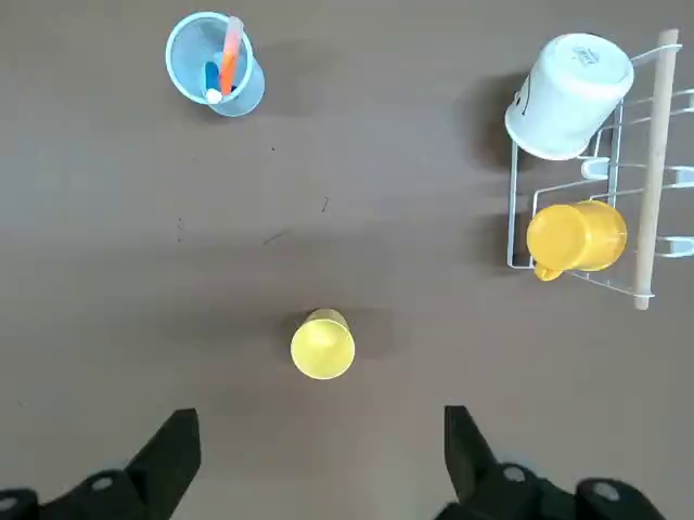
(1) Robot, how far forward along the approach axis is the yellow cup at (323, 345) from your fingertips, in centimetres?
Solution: About 35.4 centimetres.
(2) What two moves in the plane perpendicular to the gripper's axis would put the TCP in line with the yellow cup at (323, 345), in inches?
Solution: It's 0.9 inches to the left and 3.5 inches down in the gripper's frame.
